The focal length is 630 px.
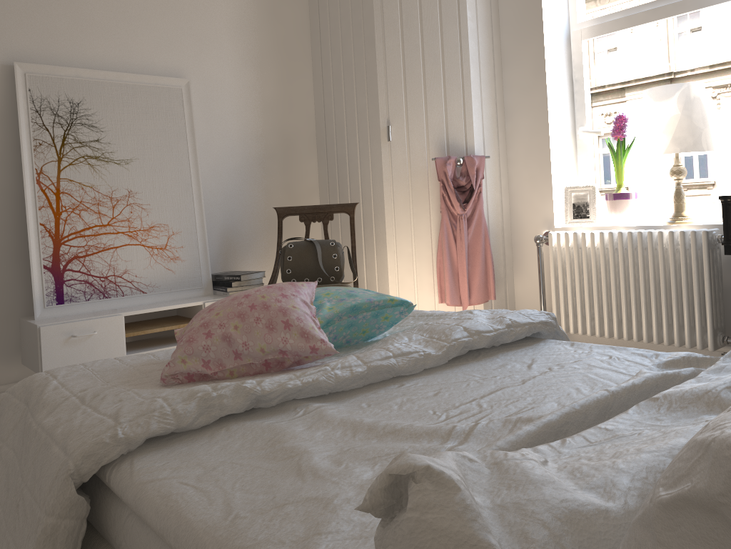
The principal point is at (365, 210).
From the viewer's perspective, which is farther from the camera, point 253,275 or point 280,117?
point 280,117

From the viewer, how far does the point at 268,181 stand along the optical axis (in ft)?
12.3

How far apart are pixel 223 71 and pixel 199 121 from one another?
340 millimetres

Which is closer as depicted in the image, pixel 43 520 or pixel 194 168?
pixel 43 520

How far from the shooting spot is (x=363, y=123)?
11.9 feet

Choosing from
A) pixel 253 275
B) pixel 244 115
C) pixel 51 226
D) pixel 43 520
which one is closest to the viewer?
pixel 43 520

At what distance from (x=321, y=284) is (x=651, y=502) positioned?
283cm

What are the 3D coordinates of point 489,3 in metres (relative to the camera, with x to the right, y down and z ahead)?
(0.71, -1.19, 3.62)

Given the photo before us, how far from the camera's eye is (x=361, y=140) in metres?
3.65

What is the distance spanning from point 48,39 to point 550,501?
10.3ft

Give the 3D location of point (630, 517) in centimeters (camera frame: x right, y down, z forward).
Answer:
(23, 27, 55)

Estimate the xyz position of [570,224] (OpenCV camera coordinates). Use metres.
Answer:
(1.10, 0.07, 3.39)

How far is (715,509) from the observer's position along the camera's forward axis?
0.32 meters

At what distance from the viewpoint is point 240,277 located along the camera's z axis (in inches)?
127

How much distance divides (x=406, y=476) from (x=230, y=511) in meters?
0.36

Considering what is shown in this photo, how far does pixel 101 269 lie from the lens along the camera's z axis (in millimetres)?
2980

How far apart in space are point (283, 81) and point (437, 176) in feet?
3.78

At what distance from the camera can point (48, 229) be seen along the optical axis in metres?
2.86

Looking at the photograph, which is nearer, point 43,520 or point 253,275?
point 43,520

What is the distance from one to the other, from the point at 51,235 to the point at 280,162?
137 cm

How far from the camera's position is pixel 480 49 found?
3537 millimetres

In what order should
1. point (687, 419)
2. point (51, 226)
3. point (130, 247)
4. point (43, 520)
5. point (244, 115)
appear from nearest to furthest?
point (687, 419), point (43, 520), point (51, 226), point (130, 247), point (244, 115)

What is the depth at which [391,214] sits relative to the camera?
351 centimetres
